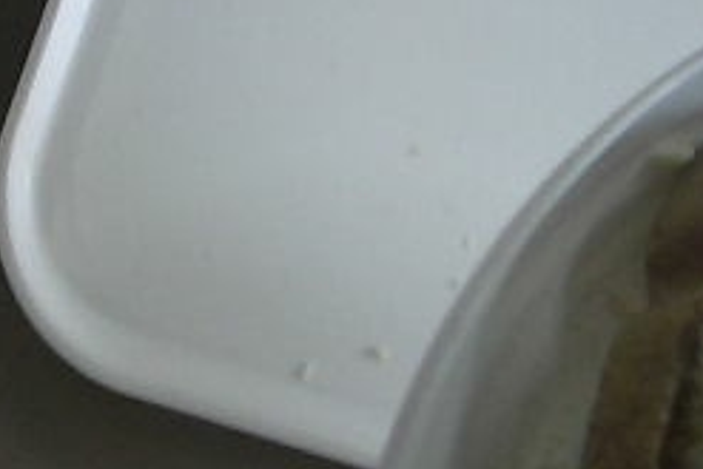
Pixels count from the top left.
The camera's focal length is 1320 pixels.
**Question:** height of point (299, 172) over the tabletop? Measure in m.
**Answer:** 0.000 m.

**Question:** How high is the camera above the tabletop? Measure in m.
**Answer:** 0.234 m.

